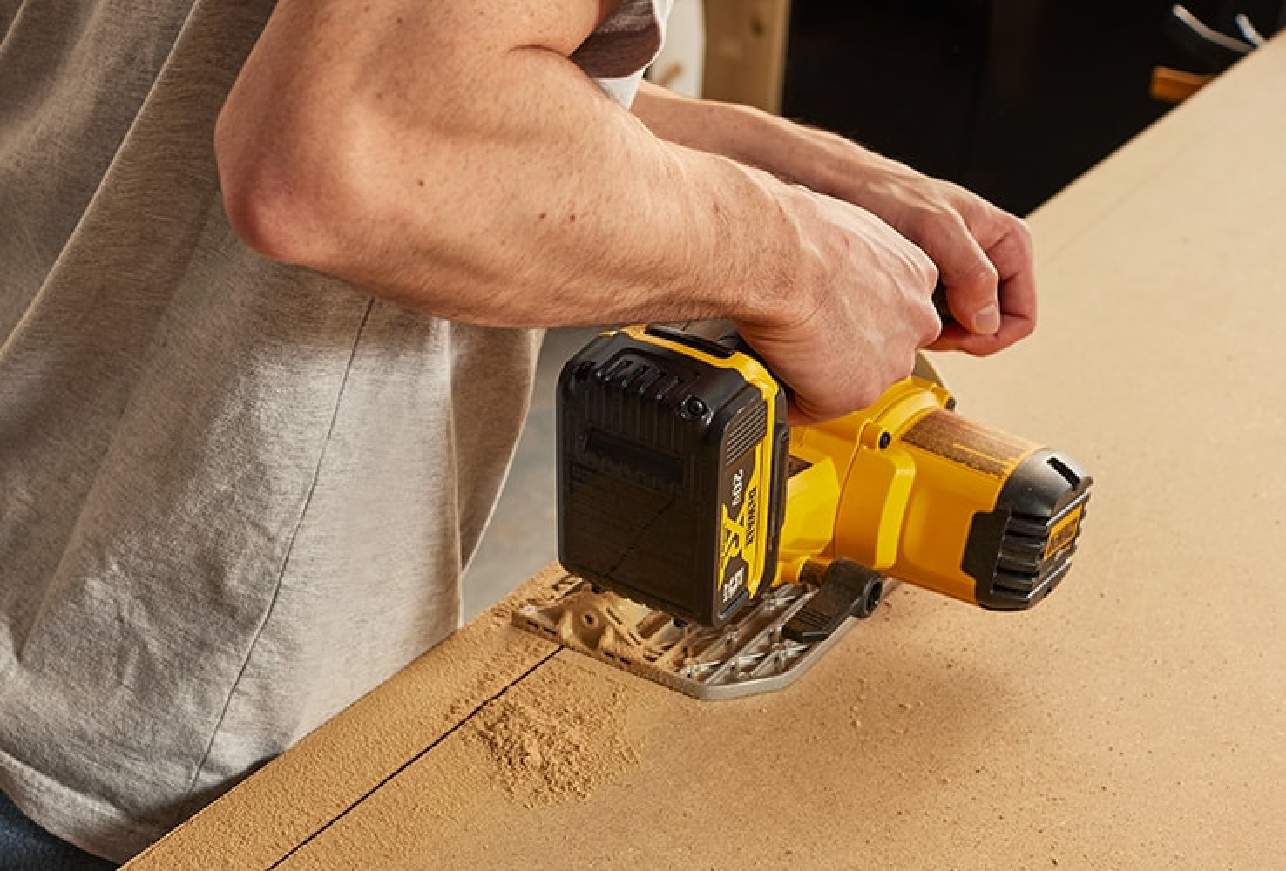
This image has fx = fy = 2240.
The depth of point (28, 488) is 0.964 m.
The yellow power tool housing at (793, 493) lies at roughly 0.962 m from the camera.
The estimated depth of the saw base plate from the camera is 0.962 m.
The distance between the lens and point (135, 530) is 0.919 m.
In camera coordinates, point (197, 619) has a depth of 0.922 m.
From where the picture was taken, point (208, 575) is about 0.915 m away.
